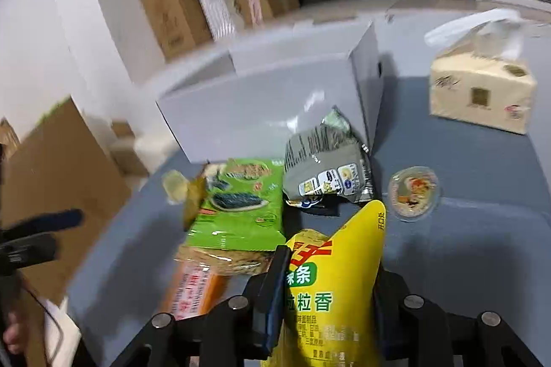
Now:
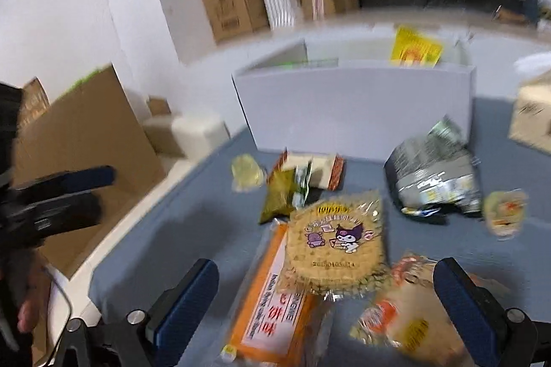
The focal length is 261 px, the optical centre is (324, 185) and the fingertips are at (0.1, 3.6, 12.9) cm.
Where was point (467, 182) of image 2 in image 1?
[346, 172]
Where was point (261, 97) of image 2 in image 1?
[182, 114]
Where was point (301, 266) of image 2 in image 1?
[205, 265]
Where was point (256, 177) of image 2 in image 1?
[184, 190]
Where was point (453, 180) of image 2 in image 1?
[329, 171]
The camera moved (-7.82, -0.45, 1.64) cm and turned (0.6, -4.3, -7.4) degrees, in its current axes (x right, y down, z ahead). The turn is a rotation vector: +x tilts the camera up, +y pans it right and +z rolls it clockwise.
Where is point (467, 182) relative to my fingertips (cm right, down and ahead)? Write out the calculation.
Match in image 1: (346, 172)
Lens distortion: too large to triangulate
Estimated depth ≈ 19.7 cm
Right of the camera ≈ 12.2 cm
Down from the camera ≈ -0.3 cm
From the fingertips = (right, down, depth) − fingertips = (12.2, -0.3, 19.7) − (0.1, 3.6, 12.9) = (12.1, -3.9, 6.8) cm
Between the fingers? no
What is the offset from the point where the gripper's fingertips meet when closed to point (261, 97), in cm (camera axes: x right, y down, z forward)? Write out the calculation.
Match in image 1: (182, 114)
Lens distortion: too large to triangulate
Estimated depth ≈ 30.5 cm
Right of the camera ≈ -7.8 cm
Down from the camera ≈ -11.0 cm
From the fingertips = (right, down, depth) − fingertips = (-7.8, -11.0, 30.5) − (0.1, 3.6, 12.9) = (-7.9, -14.6, 17.6) cm
Between the fingers? no
